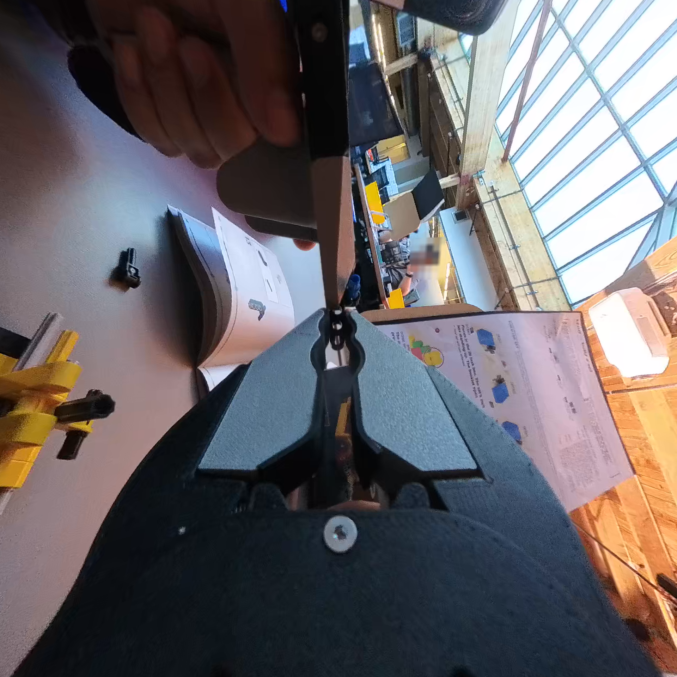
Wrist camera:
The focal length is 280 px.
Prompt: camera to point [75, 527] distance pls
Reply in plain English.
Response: Seen from the camera, point [75, 527] lies at a depth of 11.4 centimeters.

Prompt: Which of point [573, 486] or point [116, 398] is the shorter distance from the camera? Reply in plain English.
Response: Looking at point [573, 486] and point [116, 398], the camera sits closer to point [116, 398].

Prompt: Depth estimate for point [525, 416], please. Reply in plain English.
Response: The camera sees point [525, 416] at a depth of 40.0 centimeters.

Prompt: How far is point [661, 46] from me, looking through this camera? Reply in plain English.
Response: Point [661, 46] lies at roughly 341.1 centimeters from the camera.

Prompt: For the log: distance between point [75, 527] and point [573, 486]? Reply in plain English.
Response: Straight-line distance, point [75, 527] to point [573, 486]: 53.8 centimeters.

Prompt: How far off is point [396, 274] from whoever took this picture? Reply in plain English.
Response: In this image, the depth of point [396, 274] is roughly 224.7 centimeters.

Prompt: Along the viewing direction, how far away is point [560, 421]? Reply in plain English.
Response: Point [560, 421] has a depth from the camera of 42.8 centimeters.

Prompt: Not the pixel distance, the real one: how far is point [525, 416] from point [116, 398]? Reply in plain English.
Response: The direct distance between point [525, 416] and point [116, 398] works out to 46.2 centimeters.

